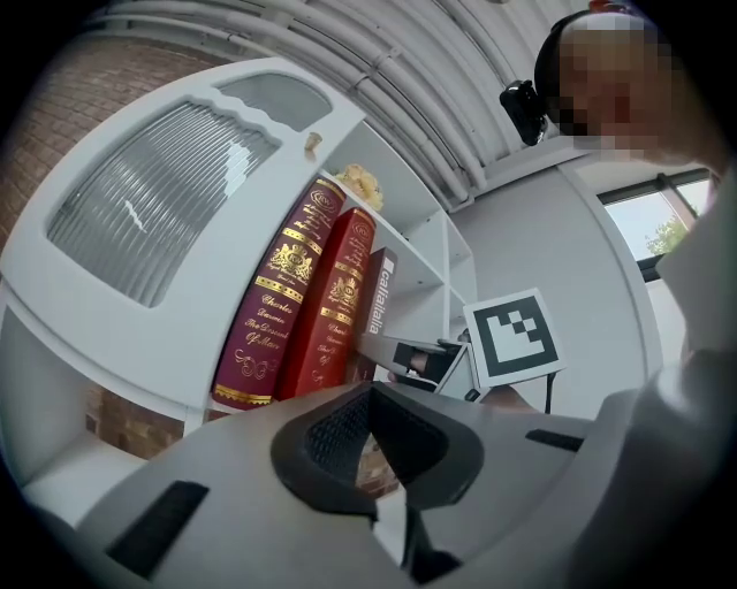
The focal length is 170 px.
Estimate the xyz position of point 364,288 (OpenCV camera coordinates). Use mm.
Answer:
(-6, -9, 238)

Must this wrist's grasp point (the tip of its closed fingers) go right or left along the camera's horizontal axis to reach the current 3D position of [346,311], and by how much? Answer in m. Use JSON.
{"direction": "left", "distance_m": 0.034}

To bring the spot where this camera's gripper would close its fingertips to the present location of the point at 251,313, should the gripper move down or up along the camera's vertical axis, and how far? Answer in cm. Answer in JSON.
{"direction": "up", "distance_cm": 3.8}

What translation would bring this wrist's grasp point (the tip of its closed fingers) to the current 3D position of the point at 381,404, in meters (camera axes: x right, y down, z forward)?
(-0.001, 0.011, -0.018)

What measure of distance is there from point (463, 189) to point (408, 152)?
45.2 centimetres

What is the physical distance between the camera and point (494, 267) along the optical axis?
96.4 cm

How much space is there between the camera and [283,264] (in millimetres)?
153

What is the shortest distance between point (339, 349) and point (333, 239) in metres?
0.136

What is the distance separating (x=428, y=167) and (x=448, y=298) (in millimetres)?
1039

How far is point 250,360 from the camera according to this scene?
0.388 ft

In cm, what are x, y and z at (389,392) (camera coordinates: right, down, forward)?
(1.2, 5.7, 9.3)

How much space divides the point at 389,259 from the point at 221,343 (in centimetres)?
23.4

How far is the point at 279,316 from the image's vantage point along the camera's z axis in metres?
0.141

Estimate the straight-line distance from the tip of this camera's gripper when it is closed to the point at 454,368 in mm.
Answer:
56

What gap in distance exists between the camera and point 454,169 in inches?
46.19

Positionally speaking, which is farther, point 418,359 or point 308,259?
point 308,259

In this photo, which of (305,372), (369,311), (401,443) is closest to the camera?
(401,443)

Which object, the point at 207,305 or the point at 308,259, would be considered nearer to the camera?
the point at 207,305

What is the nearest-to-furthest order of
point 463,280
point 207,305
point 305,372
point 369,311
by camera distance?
point 207,305, point 305,372, point 369,311, point 463,280

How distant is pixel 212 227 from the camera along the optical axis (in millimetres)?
117

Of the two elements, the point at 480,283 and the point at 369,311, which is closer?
the point at 369,311

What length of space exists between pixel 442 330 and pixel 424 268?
6.14 inches

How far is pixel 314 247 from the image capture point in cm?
17.9

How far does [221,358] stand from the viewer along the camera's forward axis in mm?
109

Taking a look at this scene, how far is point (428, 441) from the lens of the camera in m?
0.059

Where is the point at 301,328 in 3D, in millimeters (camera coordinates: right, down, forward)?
(-70, 35, 170)

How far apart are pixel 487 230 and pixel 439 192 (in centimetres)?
44.9
